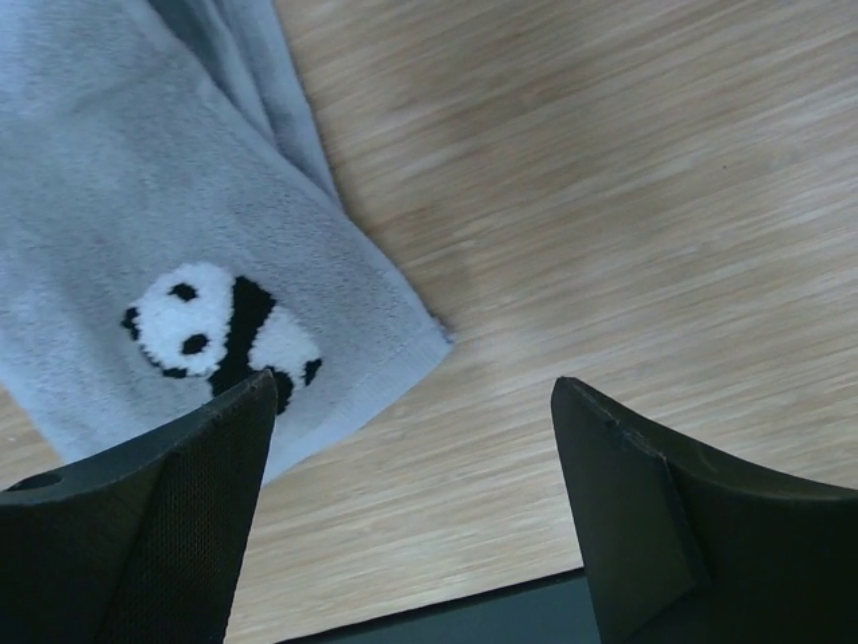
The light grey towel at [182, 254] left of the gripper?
Yes.
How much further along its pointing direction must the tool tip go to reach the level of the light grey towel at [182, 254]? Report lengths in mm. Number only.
54
